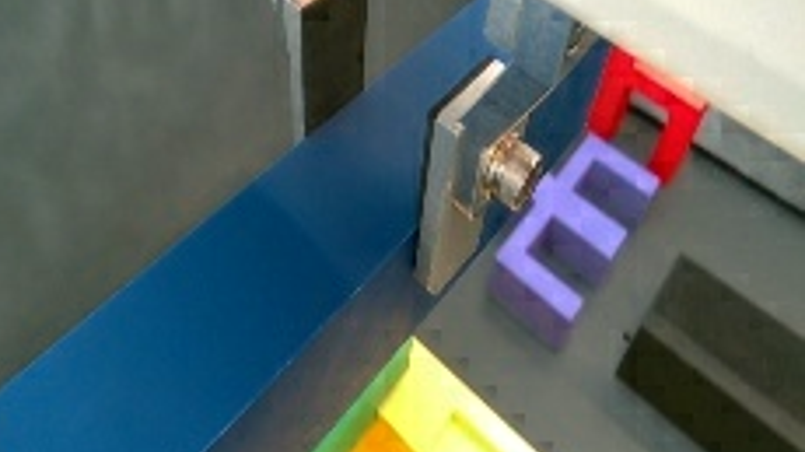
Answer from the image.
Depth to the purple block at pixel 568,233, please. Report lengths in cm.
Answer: approximately 44.1 cm
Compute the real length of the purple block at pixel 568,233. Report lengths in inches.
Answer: approximately 6.1 in
